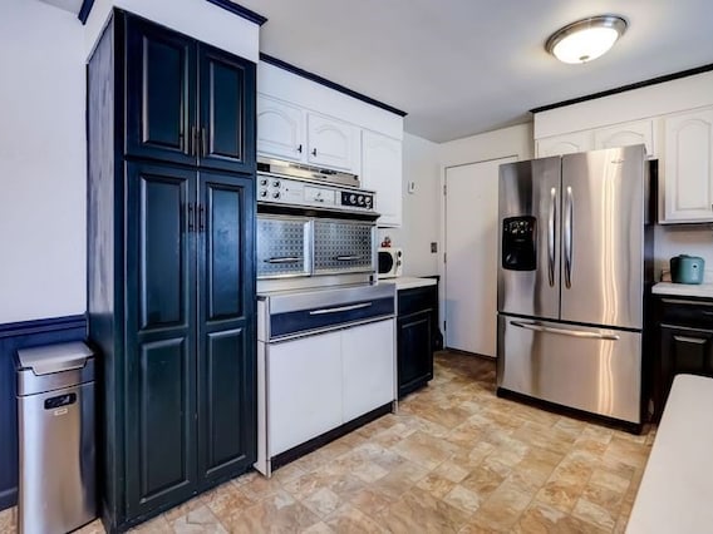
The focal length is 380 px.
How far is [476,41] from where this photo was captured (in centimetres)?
231

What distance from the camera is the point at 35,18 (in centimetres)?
194

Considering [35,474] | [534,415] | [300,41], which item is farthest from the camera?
[534,415]

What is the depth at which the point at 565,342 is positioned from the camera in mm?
2720

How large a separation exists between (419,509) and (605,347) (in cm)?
170

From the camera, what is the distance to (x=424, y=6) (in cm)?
199

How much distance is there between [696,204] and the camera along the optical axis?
263cm

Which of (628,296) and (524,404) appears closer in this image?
(628,296)

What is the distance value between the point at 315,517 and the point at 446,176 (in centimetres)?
372

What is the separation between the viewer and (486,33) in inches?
87.1

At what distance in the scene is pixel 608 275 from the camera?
2533 millimetres

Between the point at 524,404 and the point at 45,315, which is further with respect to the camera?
the point at 524,404

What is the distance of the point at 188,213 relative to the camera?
1.81m

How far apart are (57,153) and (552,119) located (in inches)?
140

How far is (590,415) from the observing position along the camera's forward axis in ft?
8.79

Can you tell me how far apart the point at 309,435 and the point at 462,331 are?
2.60 metres

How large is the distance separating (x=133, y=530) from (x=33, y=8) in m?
2.51

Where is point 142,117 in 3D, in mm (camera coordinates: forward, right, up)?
(1669, -909, 639)

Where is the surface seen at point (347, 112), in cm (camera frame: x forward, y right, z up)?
(305, -7, 123)

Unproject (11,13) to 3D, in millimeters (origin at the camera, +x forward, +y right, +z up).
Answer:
(1893, -1641, 1214)

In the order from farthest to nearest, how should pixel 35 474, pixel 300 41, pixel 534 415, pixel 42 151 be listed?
pixel 534 415, pixel 300 41, pixel 42 151, pixel 35 474

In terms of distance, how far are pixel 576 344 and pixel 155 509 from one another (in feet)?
8.83

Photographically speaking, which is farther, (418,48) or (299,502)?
(418,48)
